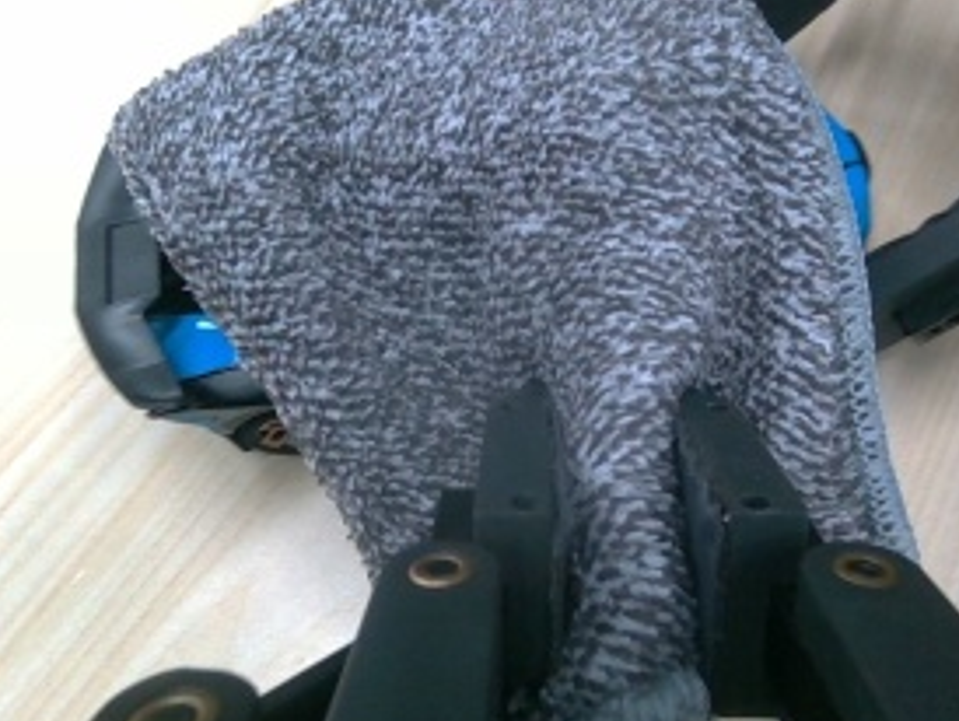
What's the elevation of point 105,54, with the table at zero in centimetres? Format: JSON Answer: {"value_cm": 0.0}
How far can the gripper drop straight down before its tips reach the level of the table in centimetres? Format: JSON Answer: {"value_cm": 3.3}
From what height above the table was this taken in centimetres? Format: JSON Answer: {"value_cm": 14.1}
